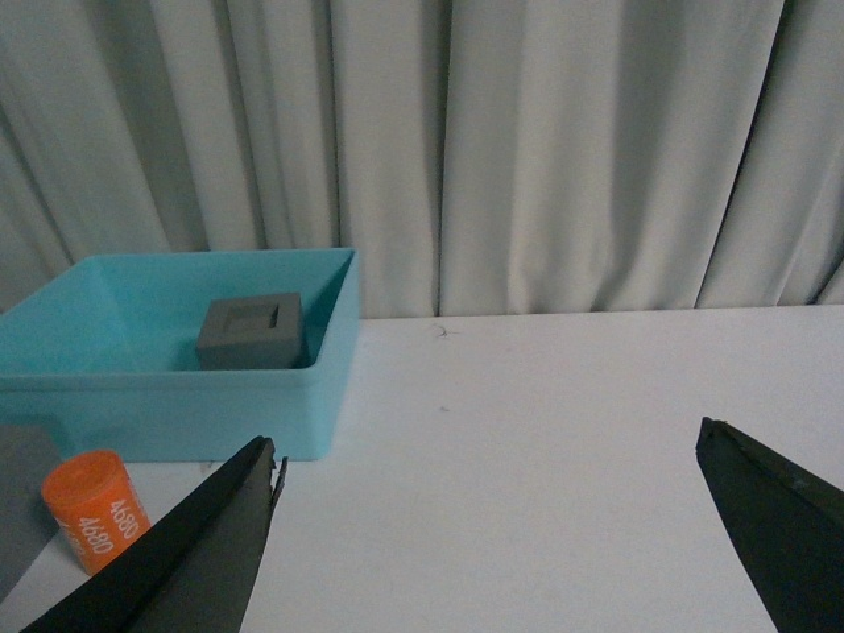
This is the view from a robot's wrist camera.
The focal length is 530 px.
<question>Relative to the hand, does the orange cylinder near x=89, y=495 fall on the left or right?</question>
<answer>left</answer>
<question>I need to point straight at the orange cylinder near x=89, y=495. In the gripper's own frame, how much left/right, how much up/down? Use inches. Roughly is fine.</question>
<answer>9 inches left, 8 inches down</answer>
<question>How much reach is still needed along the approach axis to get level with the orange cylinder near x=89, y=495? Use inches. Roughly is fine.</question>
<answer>6 inches</answer>
